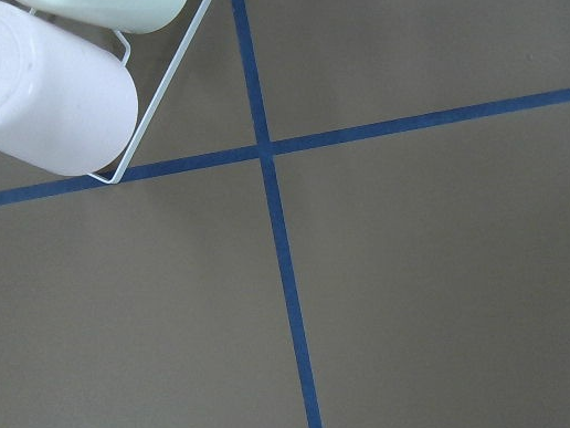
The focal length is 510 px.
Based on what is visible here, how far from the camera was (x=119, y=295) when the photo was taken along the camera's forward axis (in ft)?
1.246

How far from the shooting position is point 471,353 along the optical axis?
385 mm

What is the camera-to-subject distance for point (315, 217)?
1.247 feet

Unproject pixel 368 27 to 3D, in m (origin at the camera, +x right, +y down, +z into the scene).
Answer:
(0.061, -0.137, 0.377)

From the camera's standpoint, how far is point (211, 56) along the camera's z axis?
37.6 cm

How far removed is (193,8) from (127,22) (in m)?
0.114

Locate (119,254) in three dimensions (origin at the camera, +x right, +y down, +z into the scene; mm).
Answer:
(-121, 30, 379)

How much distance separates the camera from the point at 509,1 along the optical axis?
0.378m

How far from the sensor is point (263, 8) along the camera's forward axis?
1.231 ft

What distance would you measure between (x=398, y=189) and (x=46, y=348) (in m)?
0.284

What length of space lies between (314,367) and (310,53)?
232mm

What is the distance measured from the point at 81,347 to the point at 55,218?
0.317 ft

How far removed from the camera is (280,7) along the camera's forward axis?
375mm

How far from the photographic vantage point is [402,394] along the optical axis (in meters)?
0.385

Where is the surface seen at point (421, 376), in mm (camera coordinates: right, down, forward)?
(103, 122, 385)

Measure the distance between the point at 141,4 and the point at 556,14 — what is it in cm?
30.1

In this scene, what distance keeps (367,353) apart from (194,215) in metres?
0.164

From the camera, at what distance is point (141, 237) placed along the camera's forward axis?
379mm
